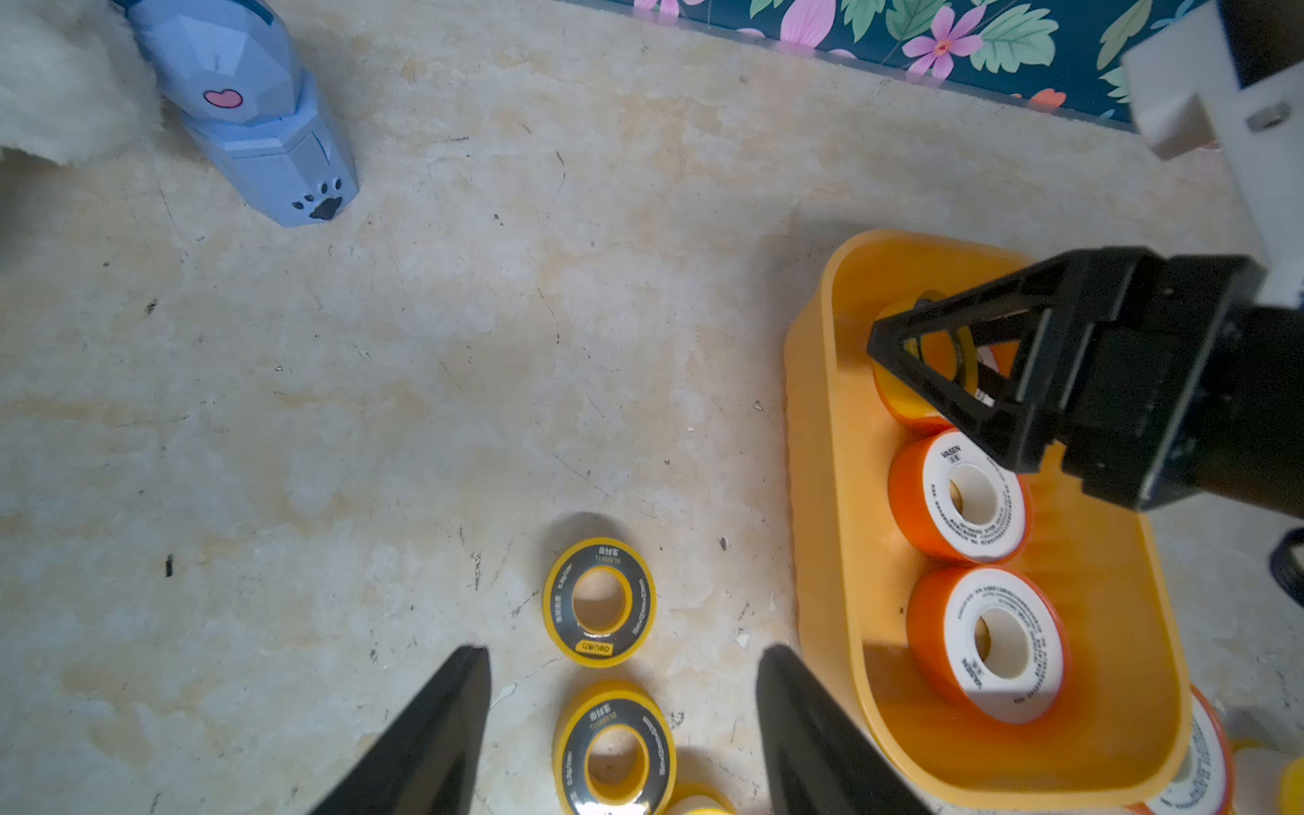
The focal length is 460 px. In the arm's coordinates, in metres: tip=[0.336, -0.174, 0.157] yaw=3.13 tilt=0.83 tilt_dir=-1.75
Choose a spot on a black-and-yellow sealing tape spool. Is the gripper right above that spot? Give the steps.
Black-and-yellow sealing tape spool: at (608, 705)
Going straight down, the gripper lands at: (583, 622)
Error right in the image ≈ 0.012 m
Error up in the image ≈ -0.033 m
Image right, in the arm's axes = (cos(yaw), sin(yaw)) = (cos(3.13), sin(3.13)) = (-1.000, 0.012)
Image up, in the arm's axes = (-sin(yaw), cos(yaw)) = (-0.012, -1.000)
Move = error right × image right + error up × image up = 0.012 × (-1.000, 0.012) + (-0.033) × (-0.012, -1.000) = (-0.012, 0.033) m
Goal = tip + move = (0.336, -0.174) + (-0.012, 0.033) = (0.324, -0.141) m
Distance to move = √((-0.012)² + 0.033²) = 0.035 m
Lined up (within 0.02 m)? 0.035 ≥ 0.02, so no
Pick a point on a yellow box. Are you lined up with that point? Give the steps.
Yellow box: at (1102, 751)
Going straight down, the gripper lands at: (583, 622)
Error right in the image ≈ 0.222 m
Error up in the image ≈ -0.048 m
Image right, in the arm's axes = (cos(yaw), sin(yaw)) = (cos(3.13), sin(3.13)) = (-1.000, 0.012)
Image up, in the arm's axes = (-sin(yaw), cos(yaw)) = (-0.012, -1.000)
Move = error right × image right + error up × image up = 0.222 × (-1.000, 0.012) + (-0.048) × (-0.012, -1.000) = (-0.221, 0.051) m
Goal = tip + move = (0.336, -0.174) + (-0.221, 0.051) = (0.115, -0.123) m
Distance to move = √((-0.221)² + 0.051²) = 0.227 m
Lined up (within 0.02 m)? 0.227 ≥ 0.02, so no
